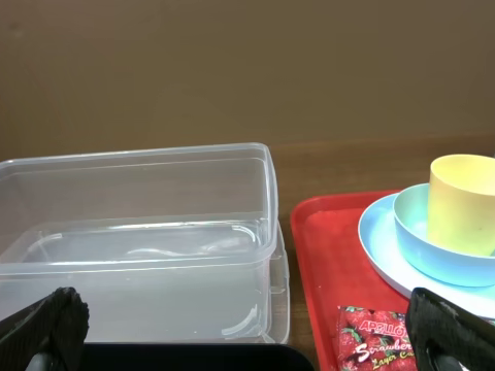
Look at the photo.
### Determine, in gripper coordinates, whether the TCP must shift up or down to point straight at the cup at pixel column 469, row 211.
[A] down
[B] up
A

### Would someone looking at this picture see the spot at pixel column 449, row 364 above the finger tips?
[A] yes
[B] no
B

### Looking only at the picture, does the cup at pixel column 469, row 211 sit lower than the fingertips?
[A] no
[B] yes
A

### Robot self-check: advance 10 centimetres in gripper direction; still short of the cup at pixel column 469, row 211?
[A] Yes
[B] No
A

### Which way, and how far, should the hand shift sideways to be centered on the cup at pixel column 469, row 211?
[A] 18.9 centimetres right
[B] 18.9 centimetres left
A

